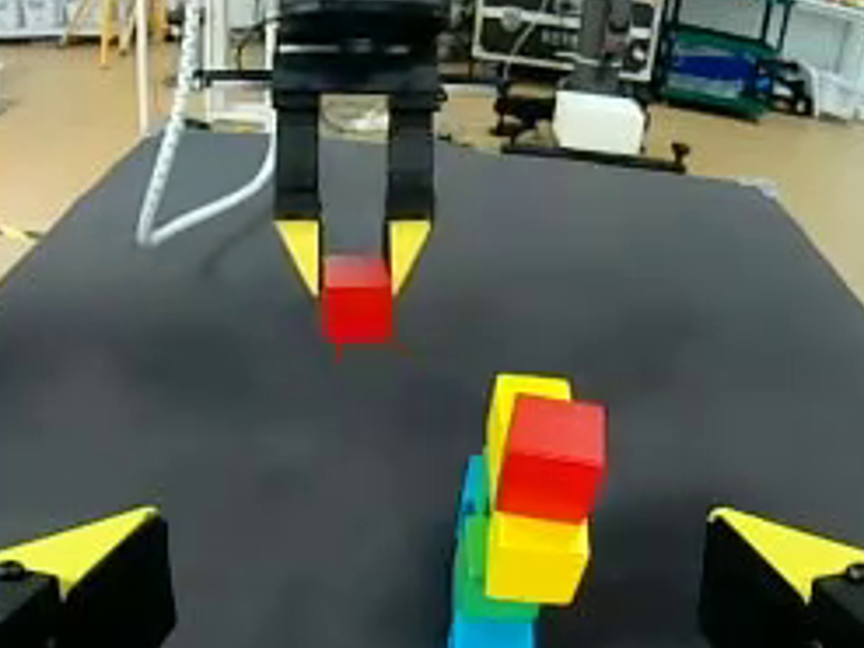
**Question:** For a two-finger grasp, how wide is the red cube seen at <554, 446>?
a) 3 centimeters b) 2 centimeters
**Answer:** a) 3 centimeters

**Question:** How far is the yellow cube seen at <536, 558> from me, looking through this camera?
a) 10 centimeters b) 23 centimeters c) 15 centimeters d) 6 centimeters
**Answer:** b) 23 centimeters

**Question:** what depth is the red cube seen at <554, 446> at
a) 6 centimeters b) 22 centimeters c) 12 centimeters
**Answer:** b) 22 centimeters

